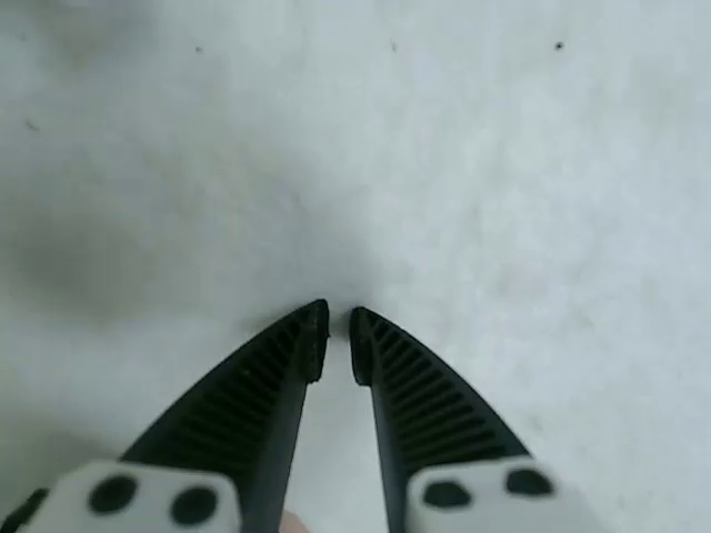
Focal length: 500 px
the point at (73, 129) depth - 12 cm
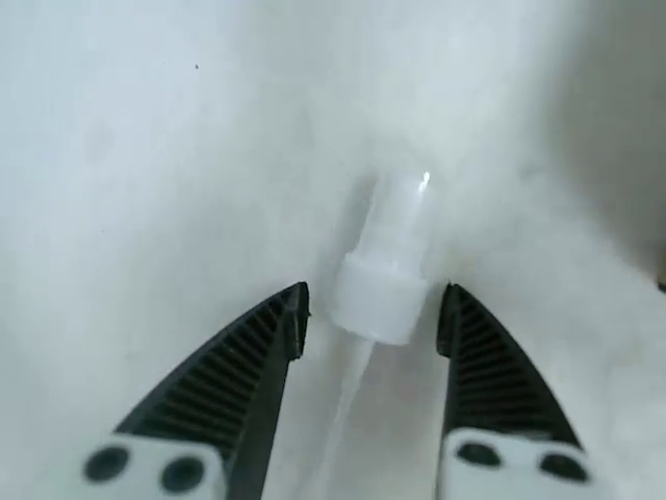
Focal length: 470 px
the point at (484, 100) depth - 14 cm
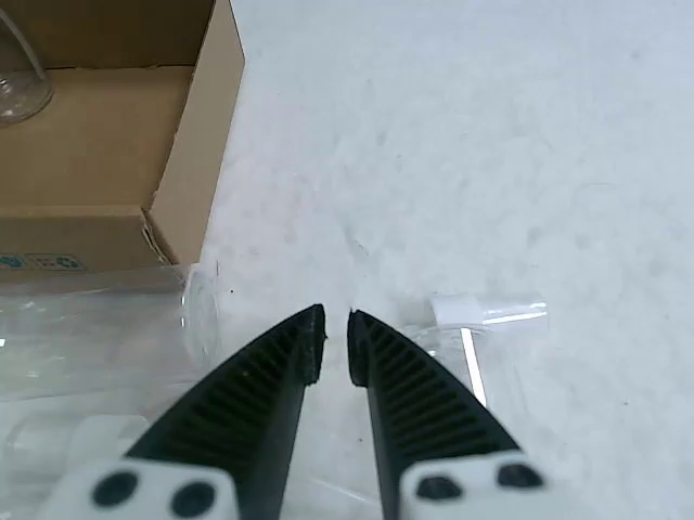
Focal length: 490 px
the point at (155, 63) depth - 29 cm
